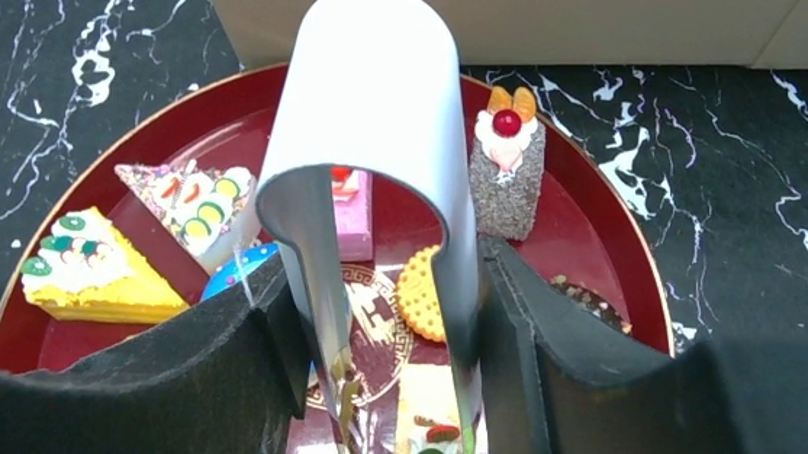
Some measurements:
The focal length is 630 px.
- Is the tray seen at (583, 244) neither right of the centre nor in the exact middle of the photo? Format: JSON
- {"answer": "no"}
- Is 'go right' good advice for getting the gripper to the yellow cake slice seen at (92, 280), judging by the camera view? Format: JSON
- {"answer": "no"}
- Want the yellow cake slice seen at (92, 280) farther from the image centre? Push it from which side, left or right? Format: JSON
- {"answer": "right"}
